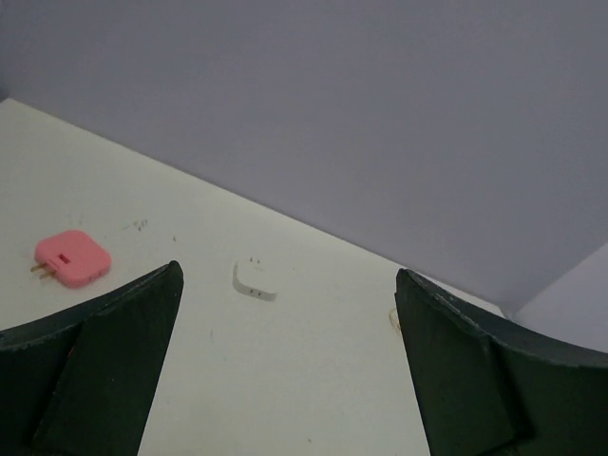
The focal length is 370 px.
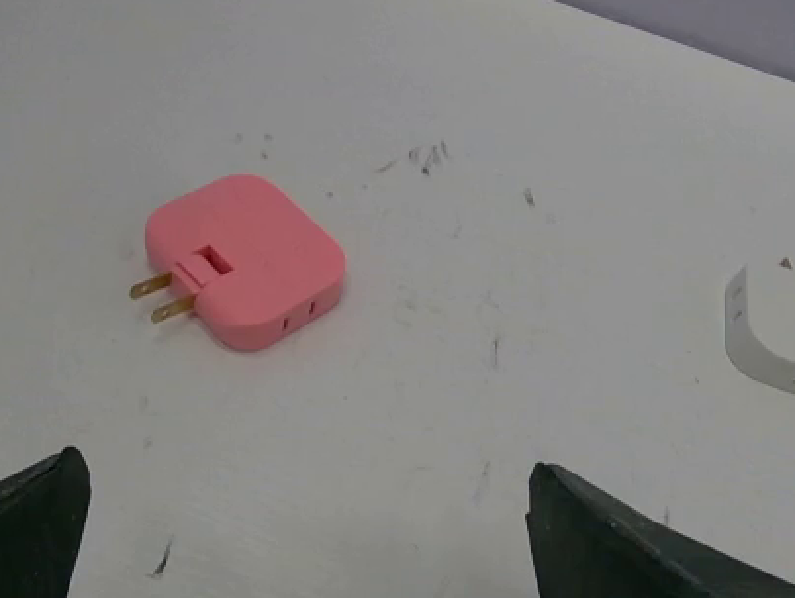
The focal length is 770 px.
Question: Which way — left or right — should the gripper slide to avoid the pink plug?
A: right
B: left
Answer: A

